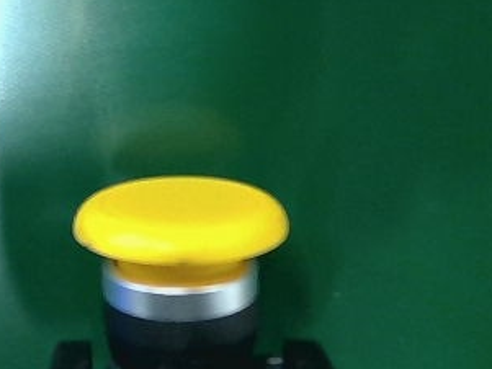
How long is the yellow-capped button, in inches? 1.6
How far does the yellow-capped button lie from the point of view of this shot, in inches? 5.6
